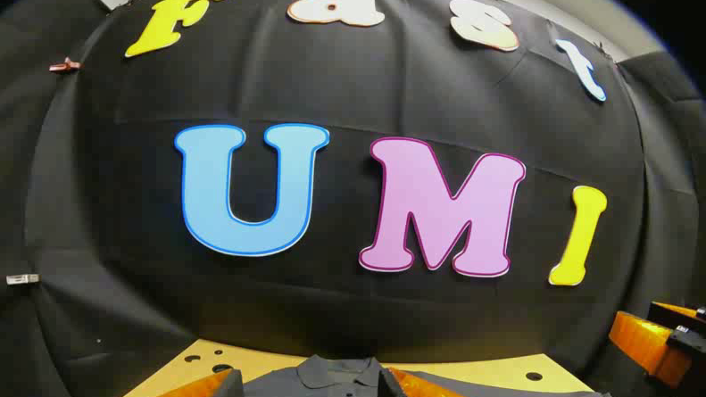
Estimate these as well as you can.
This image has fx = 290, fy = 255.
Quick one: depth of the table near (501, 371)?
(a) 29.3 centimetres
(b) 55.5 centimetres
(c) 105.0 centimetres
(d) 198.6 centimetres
(b)
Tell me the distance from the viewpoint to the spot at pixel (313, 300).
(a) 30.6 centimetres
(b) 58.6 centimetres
(b)
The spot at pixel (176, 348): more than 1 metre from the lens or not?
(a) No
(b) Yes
(a)
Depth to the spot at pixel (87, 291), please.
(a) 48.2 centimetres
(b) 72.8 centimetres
(a)
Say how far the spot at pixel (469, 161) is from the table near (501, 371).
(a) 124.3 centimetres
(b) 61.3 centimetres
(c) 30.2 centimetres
(b)
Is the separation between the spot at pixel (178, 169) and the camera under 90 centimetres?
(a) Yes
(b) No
(a)
